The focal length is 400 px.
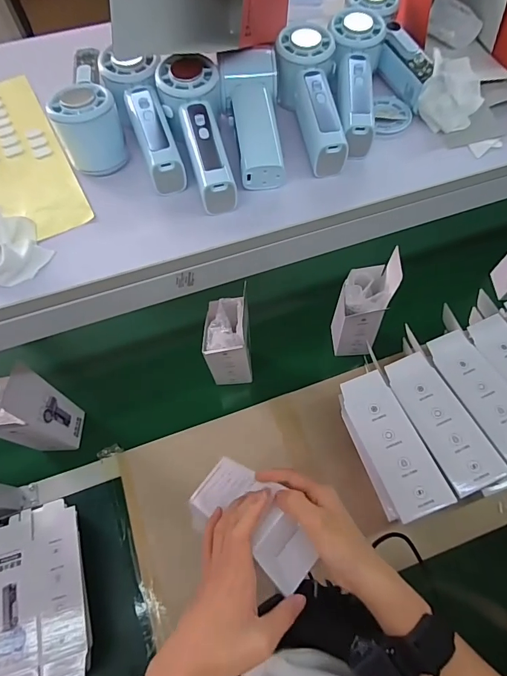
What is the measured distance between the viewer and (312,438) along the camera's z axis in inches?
29.34

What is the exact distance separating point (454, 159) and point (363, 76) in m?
0.122

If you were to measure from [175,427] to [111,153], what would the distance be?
613 mm

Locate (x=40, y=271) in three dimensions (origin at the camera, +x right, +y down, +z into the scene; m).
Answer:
(-0.183, -0.057, 0.351)

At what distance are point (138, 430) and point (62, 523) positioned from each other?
0.265 metres

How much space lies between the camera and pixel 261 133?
0.382m

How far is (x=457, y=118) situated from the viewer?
41.2 cm

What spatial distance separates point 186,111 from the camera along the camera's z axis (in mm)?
373

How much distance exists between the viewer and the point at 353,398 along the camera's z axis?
1.843 ft

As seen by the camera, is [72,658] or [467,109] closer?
[467,109]

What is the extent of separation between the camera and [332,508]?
392 millimetres

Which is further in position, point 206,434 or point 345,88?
point 206,434

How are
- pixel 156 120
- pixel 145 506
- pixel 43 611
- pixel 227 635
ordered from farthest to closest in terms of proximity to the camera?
1. pixel 145 506
2. pixel 43 611
3. pixel 156 120
4. pixel 227 635

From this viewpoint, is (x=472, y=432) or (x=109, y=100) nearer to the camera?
(x=109, y=100)

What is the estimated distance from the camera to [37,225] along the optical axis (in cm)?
37.3

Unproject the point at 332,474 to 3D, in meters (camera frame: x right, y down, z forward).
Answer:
(0.143, 0.246, 0.719)

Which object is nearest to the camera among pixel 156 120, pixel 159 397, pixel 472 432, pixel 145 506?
pixel 156 120

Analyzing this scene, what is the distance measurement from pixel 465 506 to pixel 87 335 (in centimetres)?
84.9

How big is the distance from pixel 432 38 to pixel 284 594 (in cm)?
61.4

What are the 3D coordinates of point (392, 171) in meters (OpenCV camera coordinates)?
(0.143, -0.170, 0.411)

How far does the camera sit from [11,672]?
21.99 inches

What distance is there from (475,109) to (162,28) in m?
0.319

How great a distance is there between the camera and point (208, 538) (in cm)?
40.2
